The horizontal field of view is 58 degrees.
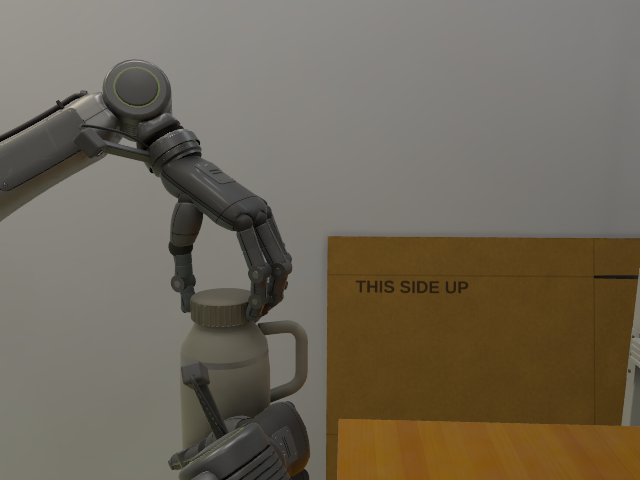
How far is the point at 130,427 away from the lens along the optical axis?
1.63m

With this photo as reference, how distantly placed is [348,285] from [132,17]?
85.2 centimetres

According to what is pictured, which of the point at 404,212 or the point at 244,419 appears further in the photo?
the point at 404,212

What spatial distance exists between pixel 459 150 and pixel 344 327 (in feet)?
1.76

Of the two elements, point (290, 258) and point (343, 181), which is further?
point (343, 181)

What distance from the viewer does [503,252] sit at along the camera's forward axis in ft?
4.91

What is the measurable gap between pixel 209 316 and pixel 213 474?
0.22m

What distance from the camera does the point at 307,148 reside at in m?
1.47

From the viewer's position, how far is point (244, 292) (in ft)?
2.17

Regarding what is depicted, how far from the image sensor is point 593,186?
4.831ft

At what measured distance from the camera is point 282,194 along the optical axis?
58.77 inches

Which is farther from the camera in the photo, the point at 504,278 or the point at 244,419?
the point at 504,278

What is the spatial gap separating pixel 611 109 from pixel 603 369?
0.66 metres

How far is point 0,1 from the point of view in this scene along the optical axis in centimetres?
141.3

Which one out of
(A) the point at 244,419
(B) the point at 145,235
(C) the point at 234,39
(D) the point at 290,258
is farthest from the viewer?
(B) the point at 145,235

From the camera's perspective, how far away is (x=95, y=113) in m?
0.62

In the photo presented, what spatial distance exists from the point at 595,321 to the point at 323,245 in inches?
28.51

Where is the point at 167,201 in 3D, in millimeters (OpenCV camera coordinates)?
(-395, -100, 1503)

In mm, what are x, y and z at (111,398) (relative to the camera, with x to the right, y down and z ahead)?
(-581, 442, 1616)

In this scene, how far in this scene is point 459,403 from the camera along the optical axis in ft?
4.88

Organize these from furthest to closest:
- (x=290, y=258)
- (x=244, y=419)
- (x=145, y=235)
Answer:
1. (x=145, y=235)
2. (x=290, y=258)
3. (x=244, y=419)

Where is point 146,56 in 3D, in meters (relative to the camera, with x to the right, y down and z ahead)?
(-0.429, -0.453, 1.432)

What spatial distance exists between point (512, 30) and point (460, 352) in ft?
2.65
